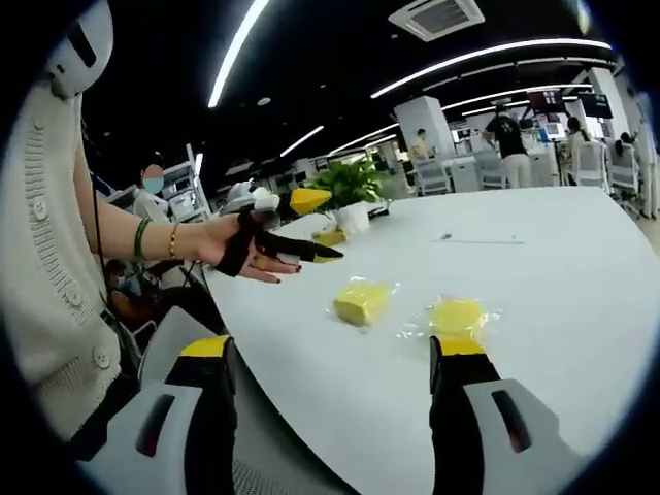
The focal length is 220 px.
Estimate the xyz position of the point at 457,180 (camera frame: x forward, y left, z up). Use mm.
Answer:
(2710, -1838, 921)

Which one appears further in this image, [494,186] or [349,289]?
[494,186]

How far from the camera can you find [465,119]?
485.5 centimetres

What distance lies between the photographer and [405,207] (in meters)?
1.09

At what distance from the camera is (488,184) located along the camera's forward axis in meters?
2.41

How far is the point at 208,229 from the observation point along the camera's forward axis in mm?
271

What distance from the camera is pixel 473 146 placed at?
419.2 cm

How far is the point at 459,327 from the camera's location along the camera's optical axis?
0.23 m

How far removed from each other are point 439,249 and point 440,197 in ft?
2.12

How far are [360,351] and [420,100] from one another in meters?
6.04

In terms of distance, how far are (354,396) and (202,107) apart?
3.76 meters

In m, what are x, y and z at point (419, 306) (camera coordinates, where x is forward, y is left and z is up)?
(0.364, -0.160, -0.115)

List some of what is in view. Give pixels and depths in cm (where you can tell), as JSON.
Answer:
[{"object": "potted plant", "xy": [351, 191], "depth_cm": 87.6}, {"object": "white table", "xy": [578, 289]}, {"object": "rectangular block", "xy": [361, 302], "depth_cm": 37.7}, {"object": "round block", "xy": [458, 315], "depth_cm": 25.4}]

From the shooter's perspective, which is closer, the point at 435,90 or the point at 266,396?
the point at 266,396

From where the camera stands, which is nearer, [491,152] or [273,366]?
[273,366]

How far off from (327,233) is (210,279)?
0.74m

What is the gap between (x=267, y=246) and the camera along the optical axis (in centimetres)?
30.7

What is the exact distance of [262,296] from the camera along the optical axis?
652mm
